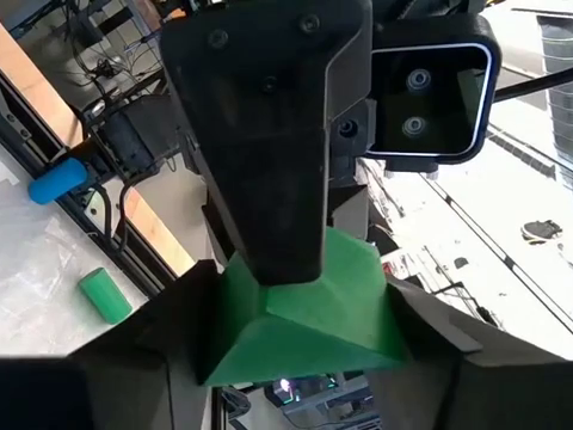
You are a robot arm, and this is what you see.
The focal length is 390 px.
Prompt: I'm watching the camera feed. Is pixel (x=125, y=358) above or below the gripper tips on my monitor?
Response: below

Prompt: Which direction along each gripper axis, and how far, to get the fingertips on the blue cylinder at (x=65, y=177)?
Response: 8.0 inches to the left, 2.3 inches down and 12.5 inches forward

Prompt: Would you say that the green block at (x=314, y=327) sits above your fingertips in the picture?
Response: no

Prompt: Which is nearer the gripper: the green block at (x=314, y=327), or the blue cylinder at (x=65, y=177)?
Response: the green block

